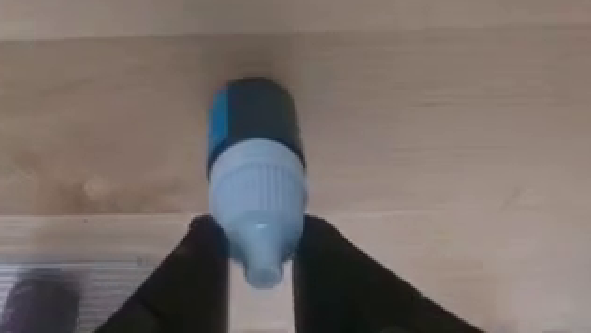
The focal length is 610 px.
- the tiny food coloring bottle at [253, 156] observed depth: 0.105 m
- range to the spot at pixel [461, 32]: 0.126 m
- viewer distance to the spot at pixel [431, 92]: 0.134 m
